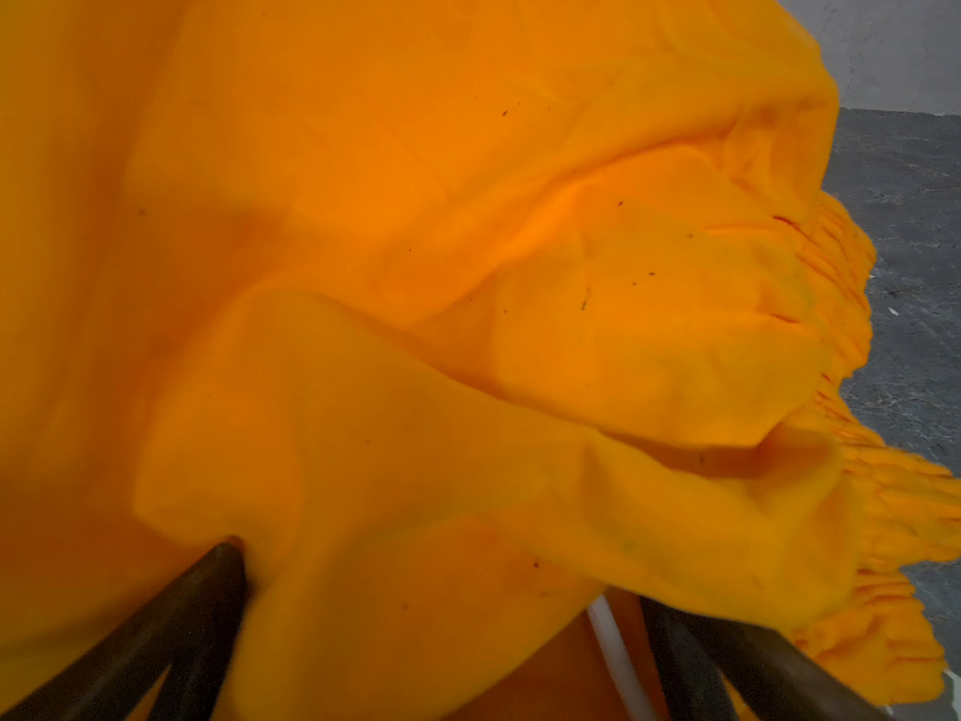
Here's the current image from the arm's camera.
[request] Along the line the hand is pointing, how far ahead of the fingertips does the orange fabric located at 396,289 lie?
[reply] 2.8cm
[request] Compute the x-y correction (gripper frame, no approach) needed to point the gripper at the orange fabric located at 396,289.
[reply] 0.9cm to the left, 5.6cm up
